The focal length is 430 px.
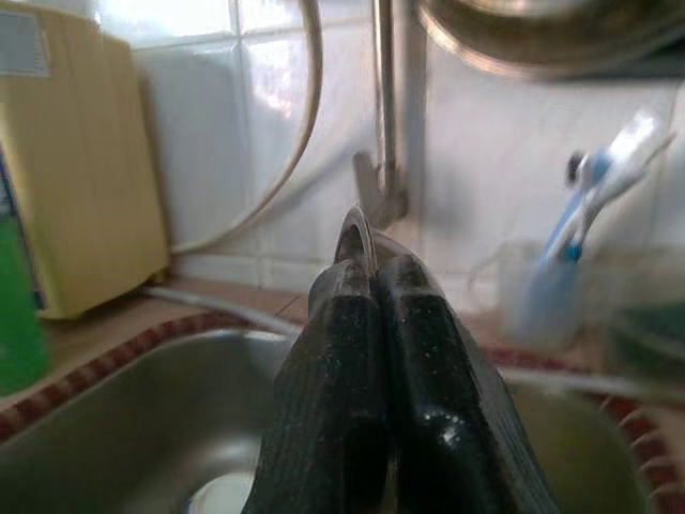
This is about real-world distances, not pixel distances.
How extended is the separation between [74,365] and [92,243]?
0.387ft

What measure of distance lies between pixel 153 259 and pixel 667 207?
19.79 inches

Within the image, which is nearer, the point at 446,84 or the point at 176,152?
the point at 446,84

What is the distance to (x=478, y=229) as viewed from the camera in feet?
1.317

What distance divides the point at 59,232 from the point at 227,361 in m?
0.192

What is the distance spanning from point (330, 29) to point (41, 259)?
1.086ft

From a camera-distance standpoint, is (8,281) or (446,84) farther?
(446,84)

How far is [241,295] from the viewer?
0.488 m

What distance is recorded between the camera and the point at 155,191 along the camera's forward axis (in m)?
0.496

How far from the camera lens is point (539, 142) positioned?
1.190ft

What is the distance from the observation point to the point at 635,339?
0.918ft

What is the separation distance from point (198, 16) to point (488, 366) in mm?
501

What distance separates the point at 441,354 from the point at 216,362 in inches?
15.78

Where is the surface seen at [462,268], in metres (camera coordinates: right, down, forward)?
(0.117, 0.016, 0.416)

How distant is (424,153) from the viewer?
15.78 inches

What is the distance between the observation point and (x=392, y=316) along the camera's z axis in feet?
0.230

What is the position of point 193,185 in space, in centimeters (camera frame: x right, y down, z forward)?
(-17.4, -7.7, 50.5)

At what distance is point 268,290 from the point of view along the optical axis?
0.495 m

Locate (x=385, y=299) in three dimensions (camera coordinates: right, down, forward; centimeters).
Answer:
(0.8, 0.8, 7.6)

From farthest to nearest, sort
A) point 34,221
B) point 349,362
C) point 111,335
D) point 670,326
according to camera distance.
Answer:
point 111,335
point 34,221
point 670,326
point 349,362

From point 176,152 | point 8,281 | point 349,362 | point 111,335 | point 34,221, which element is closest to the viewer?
point 349,362

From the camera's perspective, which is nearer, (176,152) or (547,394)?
(547,394)

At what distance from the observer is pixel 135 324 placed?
426mm
